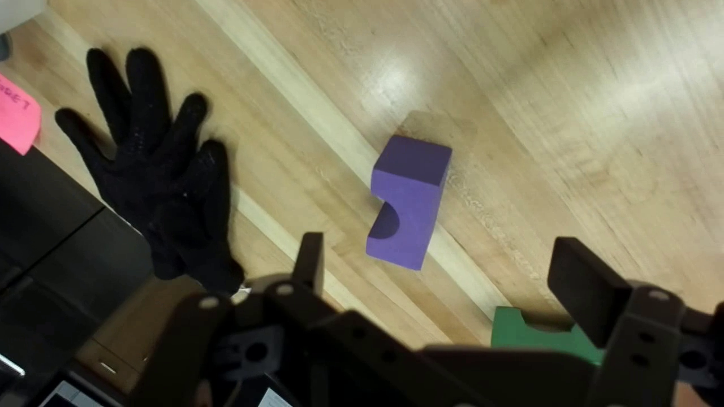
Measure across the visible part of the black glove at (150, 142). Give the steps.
Actual size ≈ 25.4 cm
Endpoints: (94, 48), (239, 290)
Size in the image = sqrt((239 - 94)^2 + (290 - 48)^2) = 282 px
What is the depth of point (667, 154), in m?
0.203
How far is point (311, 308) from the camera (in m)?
0.105
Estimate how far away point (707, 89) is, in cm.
18.0
